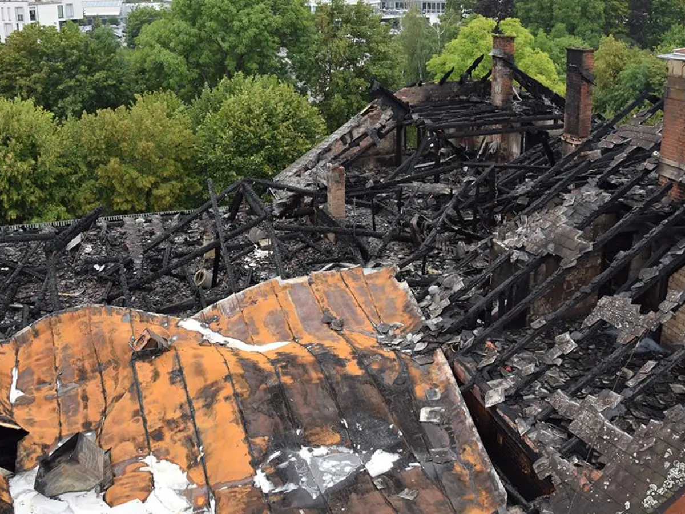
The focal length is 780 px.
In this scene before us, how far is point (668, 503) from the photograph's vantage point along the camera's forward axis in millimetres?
7979

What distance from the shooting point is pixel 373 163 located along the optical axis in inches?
1133

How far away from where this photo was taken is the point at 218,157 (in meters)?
35.9

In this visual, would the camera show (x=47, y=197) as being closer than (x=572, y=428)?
No

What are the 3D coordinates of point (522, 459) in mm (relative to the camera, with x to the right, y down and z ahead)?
(2296, 2588, 9862)

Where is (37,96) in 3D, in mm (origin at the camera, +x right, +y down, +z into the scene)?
(-17283, -9112, 44703)

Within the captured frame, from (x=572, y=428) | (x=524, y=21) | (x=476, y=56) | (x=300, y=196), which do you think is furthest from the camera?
(x=524, y=21)

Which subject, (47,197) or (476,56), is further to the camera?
(476,56)

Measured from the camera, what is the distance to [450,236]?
17.5 m

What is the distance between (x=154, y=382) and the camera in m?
10.6

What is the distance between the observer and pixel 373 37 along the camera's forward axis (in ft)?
151

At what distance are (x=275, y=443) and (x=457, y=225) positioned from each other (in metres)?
9.51

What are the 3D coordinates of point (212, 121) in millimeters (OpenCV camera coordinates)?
(-6043, -6293, 36456)

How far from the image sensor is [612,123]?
18361 mm

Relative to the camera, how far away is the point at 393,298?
12908 mm

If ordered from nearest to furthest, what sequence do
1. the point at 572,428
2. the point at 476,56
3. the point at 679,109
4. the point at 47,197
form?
the point at 572,428 → the point at 679,109 → the point at 47,197 → the point at 476,56

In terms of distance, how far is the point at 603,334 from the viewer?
41.6 feet

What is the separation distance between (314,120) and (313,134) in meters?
0.76

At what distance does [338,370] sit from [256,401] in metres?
1.29

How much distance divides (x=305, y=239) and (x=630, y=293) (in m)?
9.88

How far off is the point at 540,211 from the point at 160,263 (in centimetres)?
925

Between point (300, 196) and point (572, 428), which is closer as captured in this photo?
point (572, 428)

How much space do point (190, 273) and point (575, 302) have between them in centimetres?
1004
